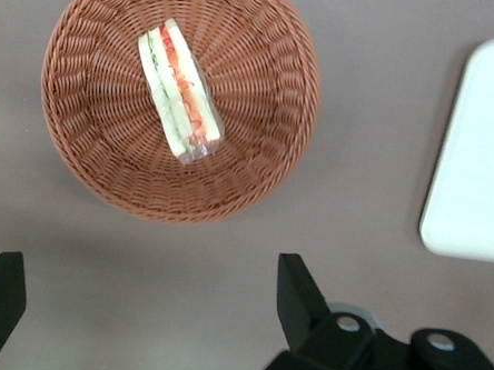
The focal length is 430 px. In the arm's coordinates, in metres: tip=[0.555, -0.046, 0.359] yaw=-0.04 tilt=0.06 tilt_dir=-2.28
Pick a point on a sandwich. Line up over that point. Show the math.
Sandwich: at (191, 126)
Going straight down, the gripper lands at: (181, 124)
Error right in the image ≈ 0.010 m
Error up in the image ≈ -0.002 m
Image right, in the arm's axes = (cos(yaw), sin(yaw)) = (cos(-0.04), sin(-0.04)) = (0.999, -0.040)
Image up, in the arm's axes = (-sin(yaw), cos(yaw)) = (0.040, 0.999)
Move = error right × image right + error up × image up = 0.010 × (0.999, -0.040) + (-0.002) × (0.040, 0.999) = (0.010, -0.002) m
Goal = tip + move = (0.555, -0.046) + (0.010, -0.002) = (0.565, -0.048) m
Distance to move = √(0.010² + (-0.002)²) = 0.010 m
Lined up before moving (within 0.02 m)? 0.010 < 0.02, so yes
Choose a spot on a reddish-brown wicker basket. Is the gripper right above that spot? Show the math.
Reddish-brown wicker basket: at (248, 40)
Going straight down, the gripper lands at: (181, 124)
Error right in the image ≈ 0.071 m
Error up in the image ≈ 0.072 m
Image right, in the arm's axes = (cos(yaw), sin(yaw)) = (cos(-0.04), sin(-0.04)) = (0.999, -0.040)
Image up, in the arm's axes = (-sin(yaw), cos(yaw)) = (0.040, 0.999)
Move = error right × image right + error up × image up = 0.071 × (0.999, -0.040) + 0.072 × (0.040, 0.999) = (0.074, 0.069) m
Goal = tip + move = (0.555, -0.046) + (0.074, 0.069) = (0.629, 0.023) m
Distance to move = √(0.074² + 0.069²) = 0.101 m
Lined up (within 0.02 m)? 0.101 ≥ 0.02, so no
